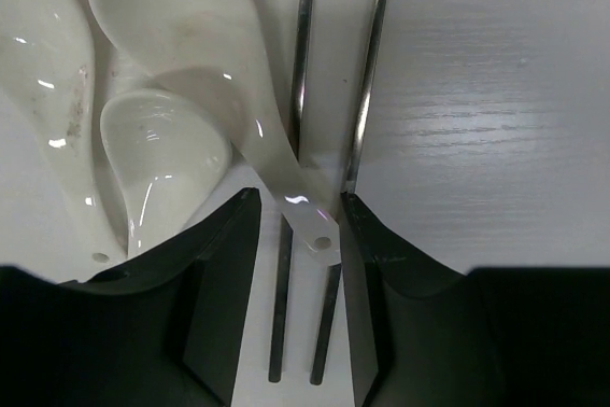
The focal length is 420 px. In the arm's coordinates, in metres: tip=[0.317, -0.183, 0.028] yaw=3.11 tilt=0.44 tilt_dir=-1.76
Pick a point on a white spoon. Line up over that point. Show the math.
White spoon: at (29, 34)
Going straight down, the gripper lands at: (294, 181)
Offset right in the image ≈ -0.082 m
Offset up in the image ≈ 0.055 m
Image right, in the arm's axes = (cos(yaw), sin(yaw)) = (cos(3.11), sin(3.11)) = (-1.000, 0.032)
Image up, in the arm's axes = (-sin(yaw), cos(yaw)) = (-0.032, -1.000)
Move = offset right × image right + offset up × image up = -0.082 × (-1.000, 0.032) + 0.055 × (-0.032, -1.000) = (0.080, -0.058) m
Goal = tip + move = (0.317, -0.183) + (0.080, -0.058) = (0.397, -0.241) m
Distance to move = √(0.080² + (-0.058)²) = 0.099 m
Lined up before the move (within 0.02 m)? 0.099 ≥ 0.02, so no
